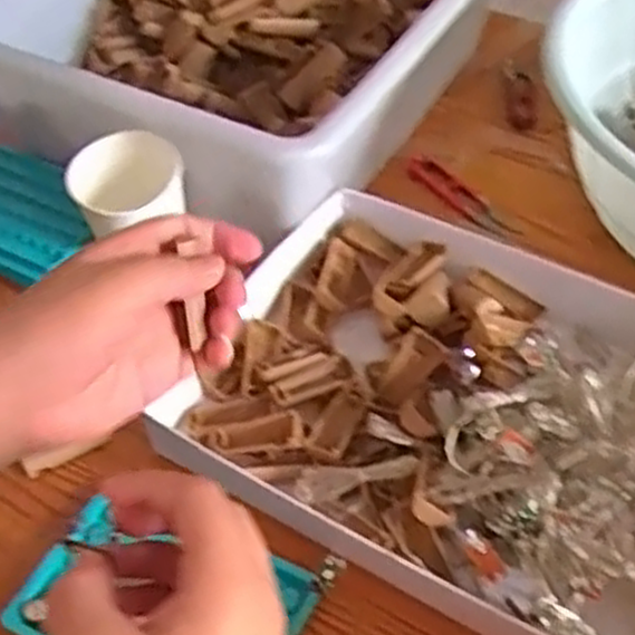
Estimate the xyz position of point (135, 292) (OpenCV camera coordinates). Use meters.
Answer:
(-0.073, -0.009, 0.347)

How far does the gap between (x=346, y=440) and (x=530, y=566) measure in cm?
11.5

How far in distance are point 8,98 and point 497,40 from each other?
1.325ft

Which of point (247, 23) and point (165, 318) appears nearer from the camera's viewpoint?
point (165, 318)

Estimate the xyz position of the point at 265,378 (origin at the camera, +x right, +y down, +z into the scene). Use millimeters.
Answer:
(-30, 35, 497)

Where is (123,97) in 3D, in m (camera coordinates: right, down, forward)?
(-0.115, -0.129, 0.524)

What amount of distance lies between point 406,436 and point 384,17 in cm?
34.2

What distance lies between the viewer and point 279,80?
620 mm

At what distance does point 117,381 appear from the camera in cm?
36.3

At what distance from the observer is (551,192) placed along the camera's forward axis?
24.60 inches

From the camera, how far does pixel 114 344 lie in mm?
351

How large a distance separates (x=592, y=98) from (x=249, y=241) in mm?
369

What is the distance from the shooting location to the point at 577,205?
619 mm

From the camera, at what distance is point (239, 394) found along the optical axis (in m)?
0.499

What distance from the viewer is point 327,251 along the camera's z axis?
55.7 centimetres

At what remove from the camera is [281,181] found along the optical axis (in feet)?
1.661

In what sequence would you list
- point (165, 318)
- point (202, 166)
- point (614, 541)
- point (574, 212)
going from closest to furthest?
point (165, 318) → point (614, 541) → point (202, 166) → point (574, 212)

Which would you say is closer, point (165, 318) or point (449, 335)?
point (165, 318)

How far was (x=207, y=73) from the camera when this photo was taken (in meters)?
0.670

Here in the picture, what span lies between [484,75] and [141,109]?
36.0 centimetres

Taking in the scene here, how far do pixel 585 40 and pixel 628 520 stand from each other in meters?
0.353

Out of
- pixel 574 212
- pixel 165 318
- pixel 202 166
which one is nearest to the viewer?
pixel 165 318

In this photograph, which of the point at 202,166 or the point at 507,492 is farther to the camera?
the point at 202,166
